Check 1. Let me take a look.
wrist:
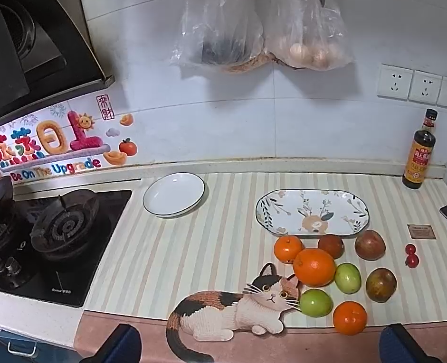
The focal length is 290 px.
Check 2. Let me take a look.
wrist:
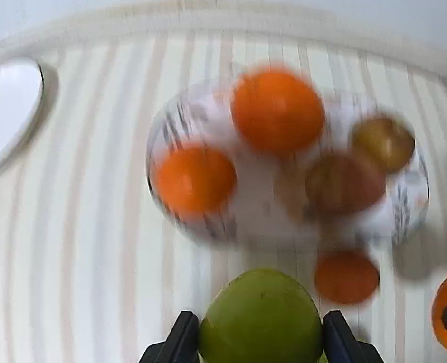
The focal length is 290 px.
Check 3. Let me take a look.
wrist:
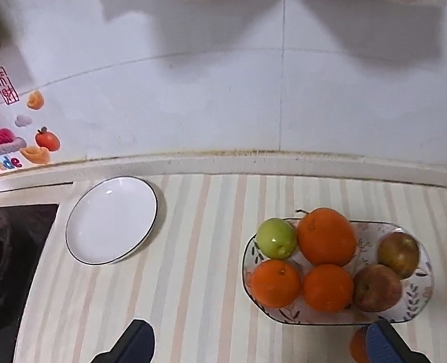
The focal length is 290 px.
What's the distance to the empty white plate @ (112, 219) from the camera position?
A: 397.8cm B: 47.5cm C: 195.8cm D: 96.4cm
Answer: B: 47.5cm
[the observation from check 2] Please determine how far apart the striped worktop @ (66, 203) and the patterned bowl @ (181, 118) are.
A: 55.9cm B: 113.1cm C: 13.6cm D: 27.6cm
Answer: C: 13.6cm
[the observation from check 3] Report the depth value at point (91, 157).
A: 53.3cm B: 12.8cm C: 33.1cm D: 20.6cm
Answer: A: 53.3cm
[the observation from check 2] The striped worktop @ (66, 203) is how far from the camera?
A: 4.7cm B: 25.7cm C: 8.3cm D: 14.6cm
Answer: B: 25.7cm
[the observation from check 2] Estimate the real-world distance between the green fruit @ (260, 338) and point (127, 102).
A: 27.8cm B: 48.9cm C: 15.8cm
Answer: A: 27.8cm
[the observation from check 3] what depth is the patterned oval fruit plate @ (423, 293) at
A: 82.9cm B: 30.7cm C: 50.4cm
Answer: B: 30.7cm
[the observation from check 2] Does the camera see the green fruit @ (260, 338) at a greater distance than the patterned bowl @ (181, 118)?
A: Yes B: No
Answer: B: No
